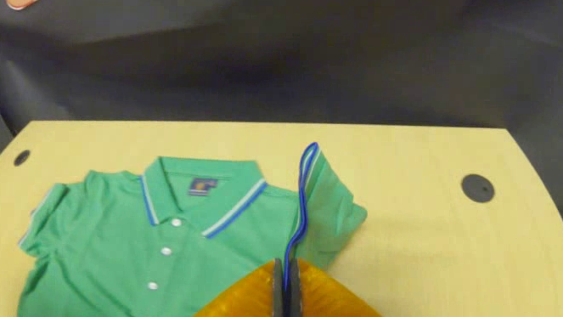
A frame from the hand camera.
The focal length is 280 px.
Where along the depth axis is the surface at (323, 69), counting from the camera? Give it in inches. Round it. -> approx. 15 inches
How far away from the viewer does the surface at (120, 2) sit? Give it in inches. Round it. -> approx. 13 inches
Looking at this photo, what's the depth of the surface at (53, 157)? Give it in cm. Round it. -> approx. 39 centimetres
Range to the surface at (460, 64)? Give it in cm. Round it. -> approx. 32 centimetres
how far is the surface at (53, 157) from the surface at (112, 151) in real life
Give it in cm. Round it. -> approx. 15 centimetres
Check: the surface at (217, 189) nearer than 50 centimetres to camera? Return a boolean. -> true
